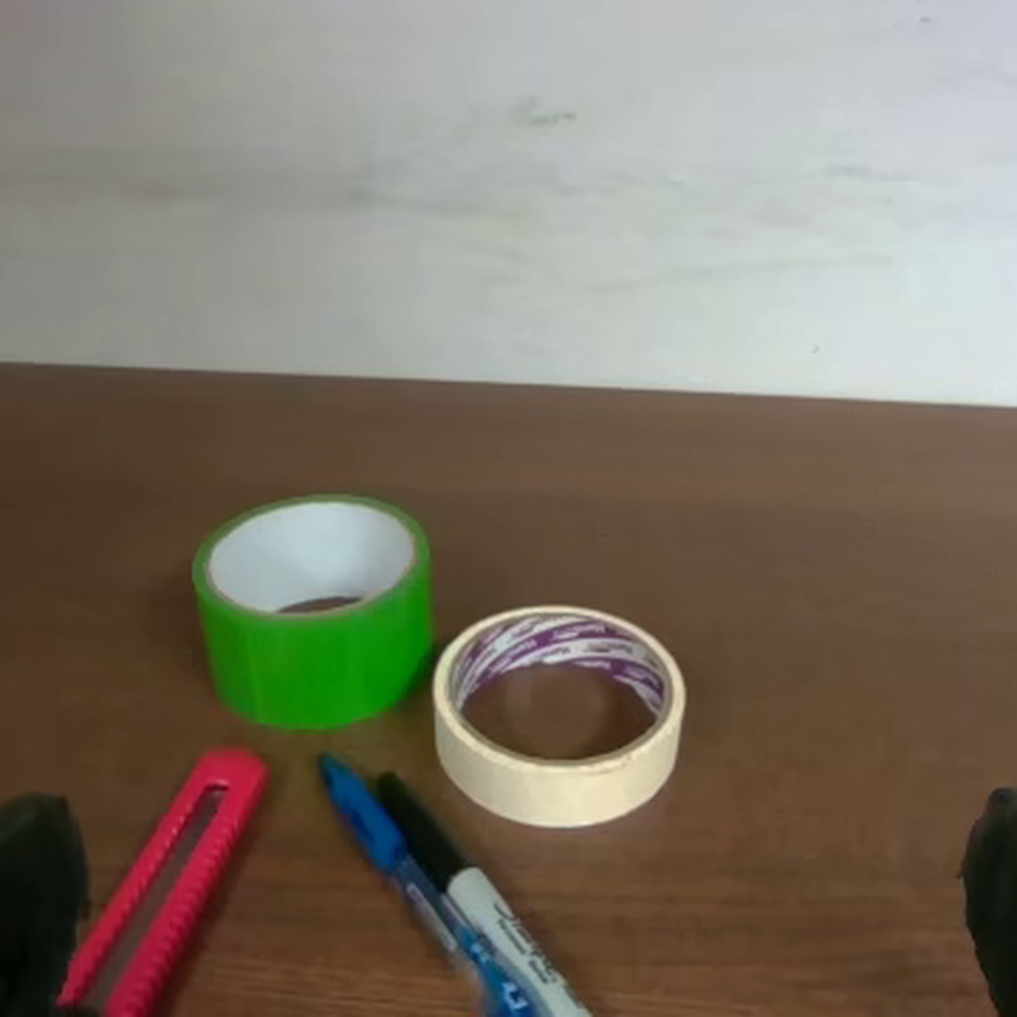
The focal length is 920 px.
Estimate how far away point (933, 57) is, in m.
0.509
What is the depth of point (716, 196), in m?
0.557
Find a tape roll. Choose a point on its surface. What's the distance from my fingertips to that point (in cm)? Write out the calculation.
Where the fingertips would meet: at (524, 834), depth: about 9.5 cm
Tape roll: at (314, 566), depth: about 39.0 cm
Ahead = object depth - fingertip depth = 39.0 - 9.5 = 29.5 cm
Right of the fingertips: about -9.2 cm
Down from the fingertips: about -1.0 cm
Total distance = sqrt(ahead^2 + right^2 + down^2) = sqrt(29.5^2 + (-9.2)^2 + (-1.0)^2) = 30.9 cm
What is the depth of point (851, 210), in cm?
55.5
